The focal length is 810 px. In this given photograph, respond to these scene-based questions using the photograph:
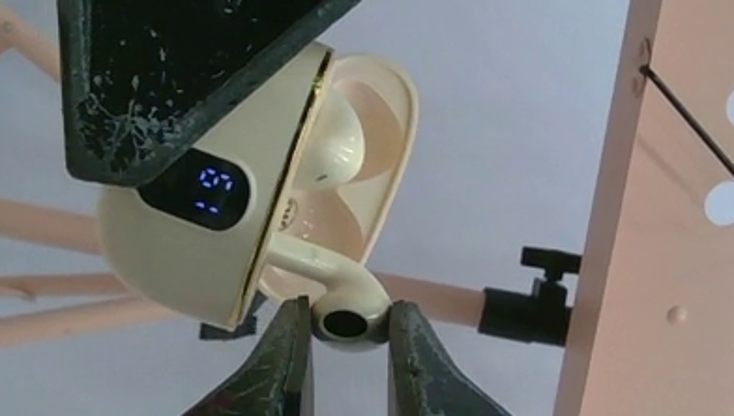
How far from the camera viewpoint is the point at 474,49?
69.3 centimetres

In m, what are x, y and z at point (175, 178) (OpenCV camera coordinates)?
(-0.031, -0.005, 0.131)

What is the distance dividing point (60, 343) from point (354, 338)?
565 millimetres

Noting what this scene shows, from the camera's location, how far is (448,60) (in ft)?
2.267

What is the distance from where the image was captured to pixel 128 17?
113 millimetres

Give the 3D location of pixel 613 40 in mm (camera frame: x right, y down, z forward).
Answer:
(214, -146, 699)

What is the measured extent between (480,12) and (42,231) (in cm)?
42.7

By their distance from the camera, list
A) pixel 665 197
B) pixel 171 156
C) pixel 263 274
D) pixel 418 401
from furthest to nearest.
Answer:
pixel 665 197 > pixel 263 274 > pixel 171 156 > pixel 418 401

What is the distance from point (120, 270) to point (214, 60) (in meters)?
0.046

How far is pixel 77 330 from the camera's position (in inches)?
14.47

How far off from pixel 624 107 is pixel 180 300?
0.244 meters

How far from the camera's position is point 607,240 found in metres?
0.342

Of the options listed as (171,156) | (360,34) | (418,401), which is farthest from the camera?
(360,34)

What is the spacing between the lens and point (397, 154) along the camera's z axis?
15.5cm

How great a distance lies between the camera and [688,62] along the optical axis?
32.4 centimetres

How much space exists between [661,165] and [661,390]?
0.107 meters

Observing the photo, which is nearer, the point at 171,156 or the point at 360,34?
the point at 171,156

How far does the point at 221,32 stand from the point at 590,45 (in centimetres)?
63.2

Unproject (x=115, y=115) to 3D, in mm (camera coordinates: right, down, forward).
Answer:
(-37, -14, 120)

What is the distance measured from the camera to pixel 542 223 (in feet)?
2.253

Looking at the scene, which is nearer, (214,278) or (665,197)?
(214,278)

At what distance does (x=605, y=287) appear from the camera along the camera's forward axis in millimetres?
345

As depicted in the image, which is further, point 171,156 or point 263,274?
point 263,274
